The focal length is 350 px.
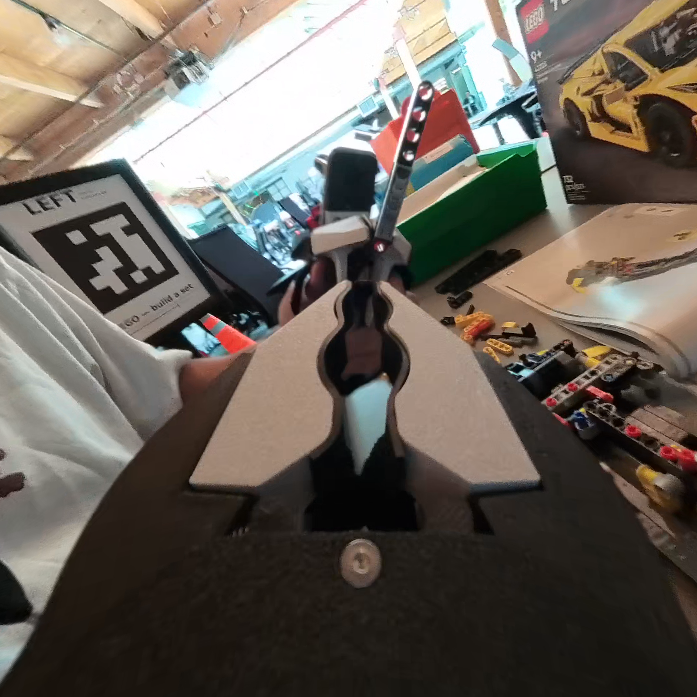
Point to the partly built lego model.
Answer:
(619, 405)

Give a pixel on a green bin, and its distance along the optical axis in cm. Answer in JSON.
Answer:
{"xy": [474, 211], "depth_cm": 50.9}

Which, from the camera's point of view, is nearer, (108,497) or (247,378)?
(108,497)

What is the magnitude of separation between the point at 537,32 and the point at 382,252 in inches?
17.82

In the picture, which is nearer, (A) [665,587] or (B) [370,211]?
(A) [665,587]

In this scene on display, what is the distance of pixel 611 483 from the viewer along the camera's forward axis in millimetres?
63

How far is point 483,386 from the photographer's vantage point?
0.273 feet

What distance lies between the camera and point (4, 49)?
3.322 meters

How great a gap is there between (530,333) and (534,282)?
0.107 metres

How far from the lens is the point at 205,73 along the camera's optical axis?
3.921 meters

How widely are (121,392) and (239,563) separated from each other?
41.3 centimetres

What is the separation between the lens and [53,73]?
3.864 m

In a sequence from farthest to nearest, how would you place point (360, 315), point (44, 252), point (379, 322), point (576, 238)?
point (44, 252), point (576, 238), point (360, 315), point (379, 322)

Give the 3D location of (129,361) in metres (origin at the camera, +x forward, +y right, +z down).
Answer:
(0.407, -0.242, 0.010)

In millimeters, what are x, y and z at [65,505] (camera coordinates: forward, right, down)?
(282, -207, 112)

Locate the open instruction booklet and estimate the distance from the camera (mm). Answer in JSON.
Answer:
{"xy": [655, 288], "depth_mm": 239}

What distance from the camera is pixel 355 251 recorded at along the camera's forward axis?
184 mm

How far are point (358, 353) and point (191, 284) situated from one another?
55.4cm

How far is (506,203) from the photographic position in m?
0.509

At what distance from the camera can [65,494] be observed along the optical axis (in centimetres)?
28.3
